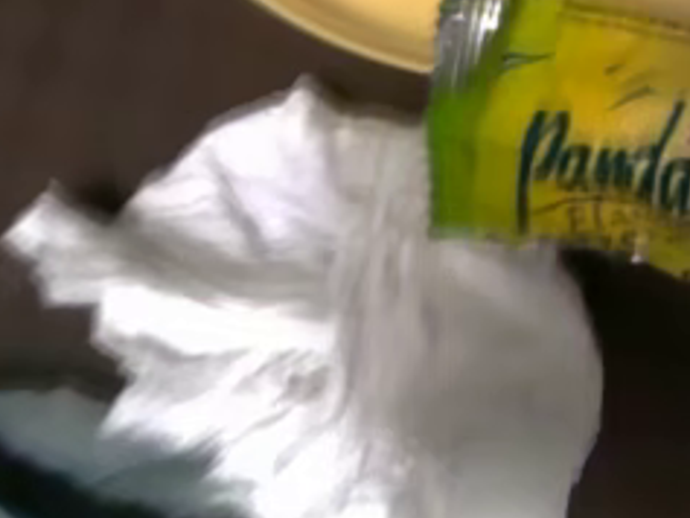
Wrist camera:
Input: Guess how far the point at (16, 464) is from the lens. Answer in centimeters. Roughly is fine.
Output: around 19 centimeters
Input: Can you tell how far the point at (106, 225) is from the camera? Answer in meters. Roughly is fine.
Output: around 0.20 meters
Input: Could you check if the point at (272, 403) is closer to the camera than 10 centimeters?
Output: no
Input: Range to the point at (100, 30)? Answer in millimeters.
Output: around 209 millimeters
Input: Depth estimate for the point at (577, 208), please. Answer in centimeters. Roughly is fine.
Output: around 17 centimeters
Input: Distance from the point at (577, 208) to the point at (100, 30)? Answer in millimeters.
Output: around 110 millimeters
